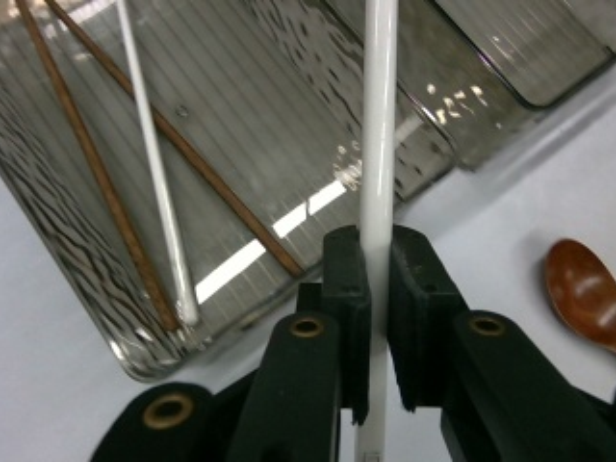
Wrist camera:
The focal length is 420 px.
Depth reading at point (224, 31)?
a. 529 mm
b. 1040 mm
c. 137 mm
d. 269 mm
d.
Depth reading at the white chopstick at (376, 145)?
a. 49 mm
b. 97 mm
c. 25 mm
b.
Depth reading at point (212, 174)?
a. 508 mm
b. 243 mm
b.
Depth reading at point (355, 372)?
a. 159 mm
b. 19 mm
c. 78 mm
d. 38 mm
c.
